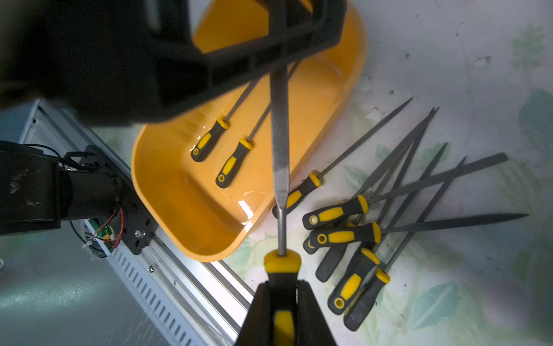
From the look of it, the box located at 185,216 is 0.220 m from the camera.
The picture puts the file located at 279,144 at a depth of 0.081 m.
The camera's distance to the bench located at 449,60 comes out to 0.182 m.
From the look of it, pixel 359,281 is 0.171 m from the camera.
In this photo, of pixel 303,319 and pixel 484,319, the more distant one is pixel 484,319.
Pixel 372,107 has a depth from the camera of 0.200 m.
